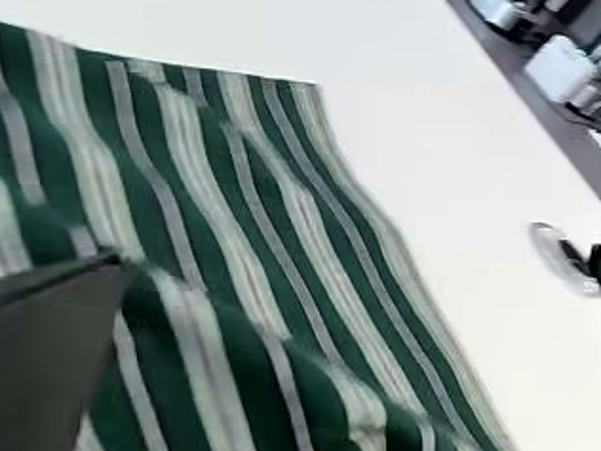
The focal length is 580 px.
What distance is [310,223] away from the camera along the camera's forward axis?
0.25 meters

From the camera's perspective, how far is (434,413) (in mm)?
217

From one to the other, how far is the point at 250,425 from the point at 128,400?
0.104 ft

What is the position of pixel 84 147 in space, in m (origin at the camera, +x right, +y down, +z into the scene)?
(-0.070, -0.026, 0.200)

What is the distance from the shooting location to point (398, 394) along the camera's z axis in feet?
0.69

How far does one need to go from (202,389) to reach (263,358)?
1.8 centimetres

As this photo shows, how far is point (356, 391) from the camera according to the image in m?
0.17

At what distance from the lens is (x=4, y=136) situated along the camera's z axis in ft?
0.61

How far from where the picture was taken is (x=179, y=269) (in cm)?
18.7

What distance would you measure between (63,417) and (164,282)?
0.288 feet

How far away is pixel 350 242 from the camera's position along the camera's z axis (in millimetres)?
258

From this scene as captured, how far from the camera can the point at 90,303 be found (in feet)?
0.30

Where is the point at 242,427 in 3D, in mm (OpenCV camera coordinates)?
(-15, 53, 160)

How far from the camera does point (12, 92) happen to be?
0.20 metres

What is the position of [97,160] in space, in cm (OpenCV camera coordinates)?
(-6.5, -2.1, 19.9)
